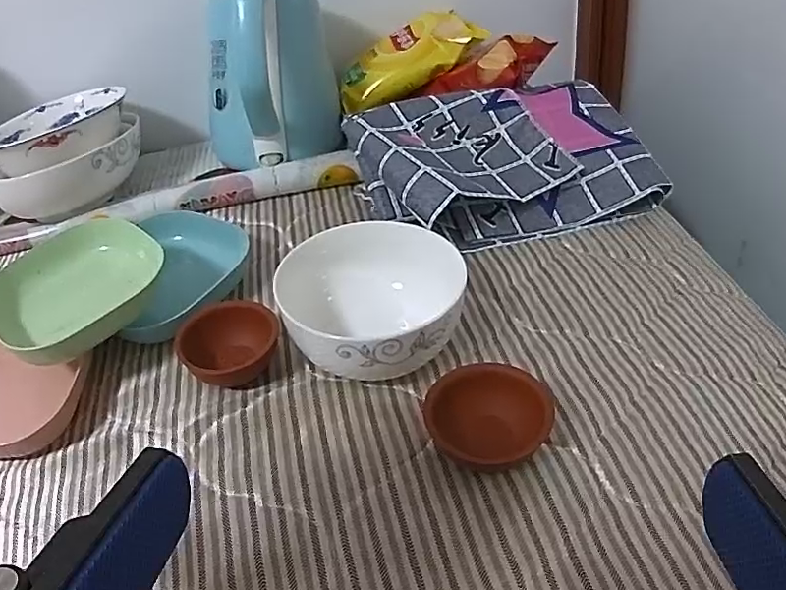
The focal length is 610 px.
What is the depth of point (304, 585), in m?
0.27
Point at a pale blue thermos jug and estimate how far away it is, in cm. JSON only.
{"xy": [274, 106], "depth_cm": 55.4}
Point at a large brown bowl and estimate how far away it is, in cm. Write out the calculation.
Position in the image: (486, 412)
Opposite edges: (423, 416), (554, 416)
Size in the image = 554 - 423 = 131 px
Actual size ≈ 7.3 cm
Depth = focal length * actual size / size in the image = 610 * 7.3 / 131 = 34.0 cm
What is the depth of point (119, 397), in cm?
37.1
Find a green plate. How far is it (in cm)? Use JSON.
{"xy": [88, 279], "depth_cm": 41.9}
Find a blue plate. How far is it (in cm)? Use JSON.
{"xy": [202, 253], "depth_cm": 48.7}
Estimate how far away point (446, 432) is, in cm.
33.3
